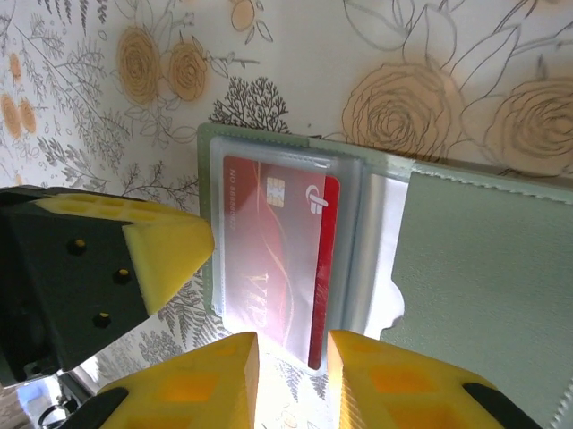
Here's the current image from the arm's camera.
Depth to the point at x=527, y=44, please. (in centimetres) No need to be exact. Approximately 9 centimetres
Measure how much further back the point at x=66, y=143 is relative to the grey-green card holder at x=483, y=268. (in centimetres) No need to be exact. Approximately 16 centimetres
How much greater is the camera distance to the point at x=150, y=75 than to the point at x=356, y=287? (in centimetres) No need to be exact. Approximately 5 centimetres
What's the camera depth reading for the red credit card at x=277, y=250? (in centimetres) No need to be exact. Approximately 14 centimetres
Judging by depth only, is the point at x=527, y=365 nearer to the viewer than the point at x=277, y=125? Yes
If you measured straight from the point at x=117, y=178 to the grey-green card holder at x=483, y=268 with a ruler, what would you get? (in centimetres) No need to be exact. Approximately 22 centimetres
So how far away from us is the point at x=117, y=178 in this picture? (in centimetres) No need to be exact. Approximately 23 centimetres
